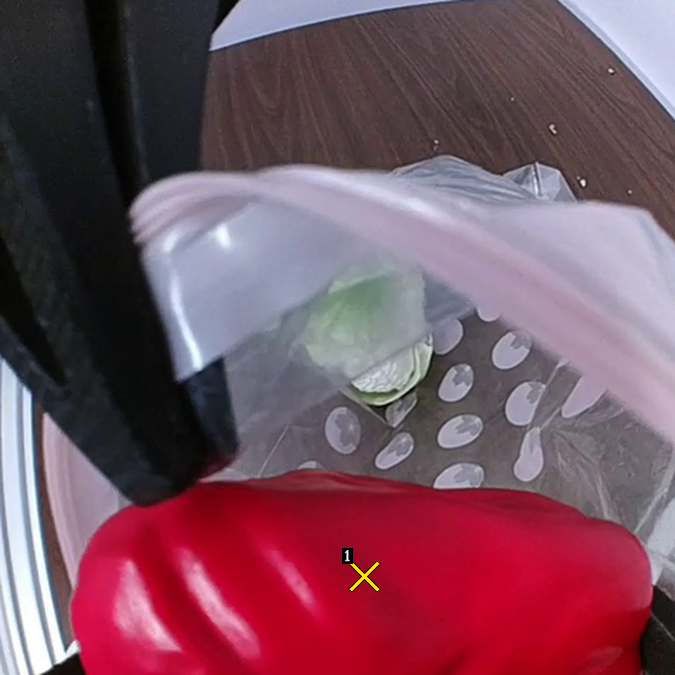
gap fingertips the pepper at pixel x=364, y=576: 47 mm.
